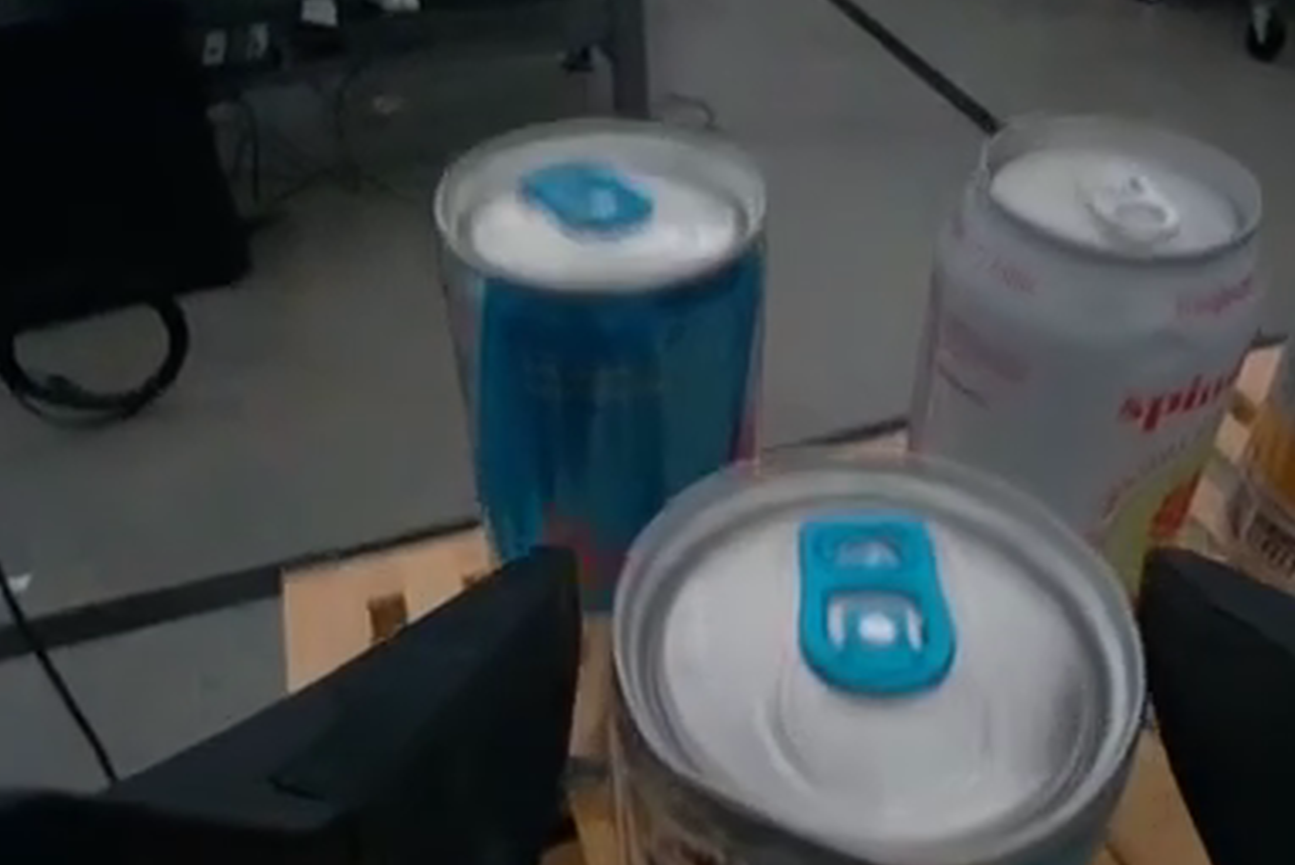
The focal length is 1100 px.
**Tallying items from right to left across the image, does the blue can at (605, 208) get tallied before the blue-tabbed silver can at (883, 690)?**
no

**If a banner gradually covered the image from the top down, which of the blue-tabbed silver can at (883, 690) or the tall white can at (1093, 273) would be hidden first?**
the tall white can

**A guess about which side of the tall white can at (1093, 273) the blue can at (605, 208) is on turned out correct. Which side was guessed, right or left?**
left

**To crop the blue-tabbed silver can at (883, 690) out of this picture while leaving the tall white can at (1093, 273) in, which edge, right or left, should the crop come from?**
left

